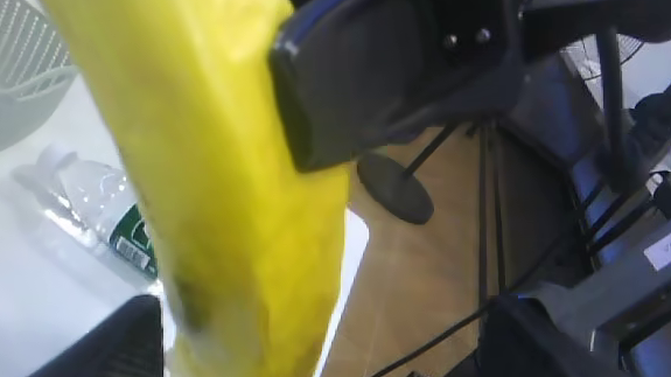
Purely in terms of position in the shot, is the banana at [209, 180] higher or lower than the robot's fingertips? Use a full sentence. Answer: In the shot, the banana at [209, 180] appears higher than the robot's fingertips.
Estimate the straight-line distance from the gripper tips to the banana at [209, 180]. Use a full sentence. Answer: The distance from the fingertips to the banana at [209, 180] is 4.4 cm.
